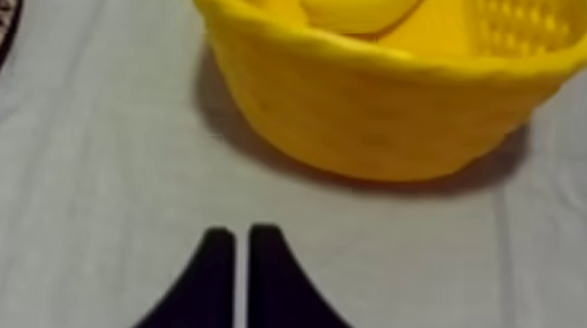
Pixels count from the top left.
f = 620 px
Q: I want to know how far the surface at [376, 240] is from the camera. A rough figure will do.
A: That's 0.29 meters.
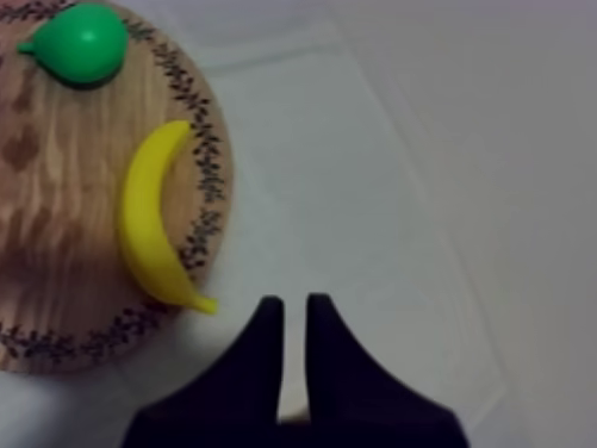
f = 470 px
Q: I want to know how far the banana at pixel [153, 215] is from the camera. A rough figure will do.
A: That's 0.29 meters.
